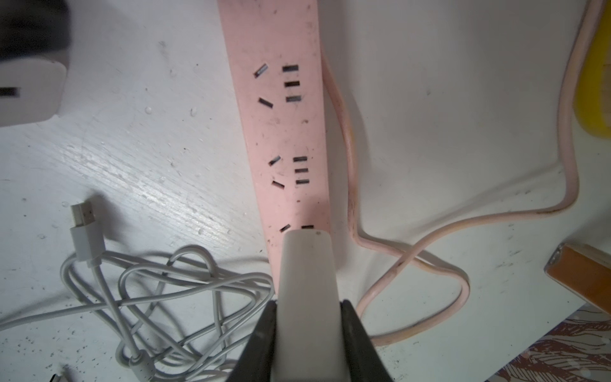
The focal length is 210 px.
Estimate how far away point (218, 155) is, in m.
0.141
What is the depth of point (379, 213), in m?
0.181
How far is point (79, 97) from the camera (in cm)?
11.7
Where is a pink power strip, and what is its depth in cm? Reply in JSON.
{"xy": [270, 29], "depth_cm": 9.7}
